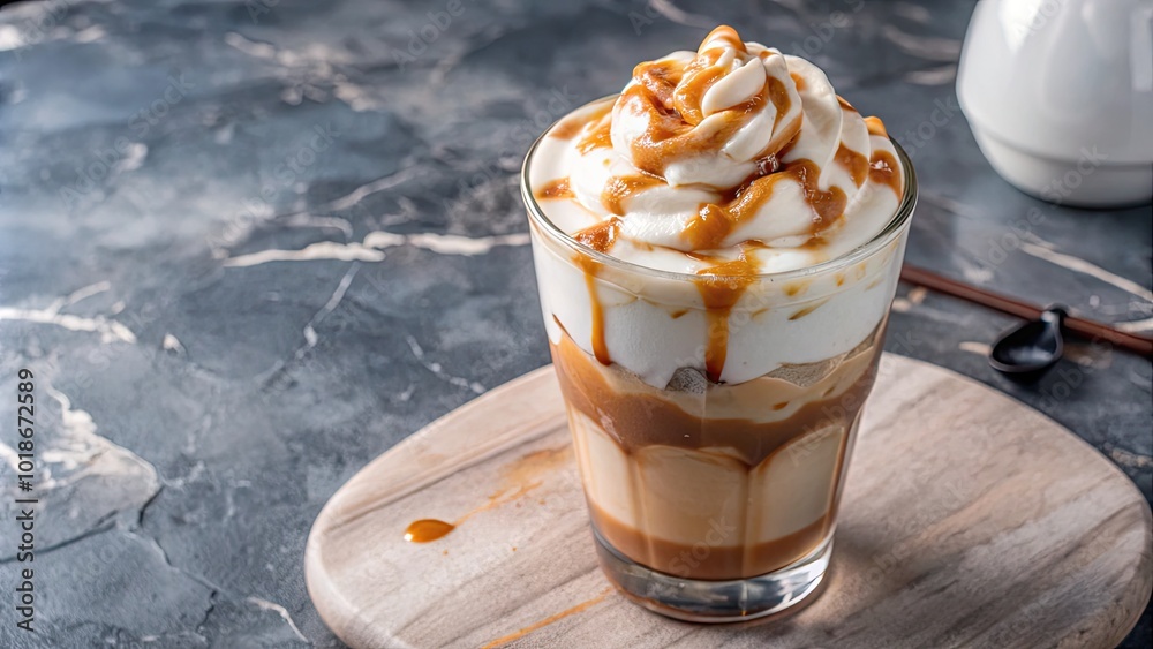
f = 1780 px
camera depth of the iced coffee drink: 39 cm
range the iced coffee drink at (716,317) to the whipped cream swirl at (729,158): 4 cm
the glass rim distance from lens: 38 cm
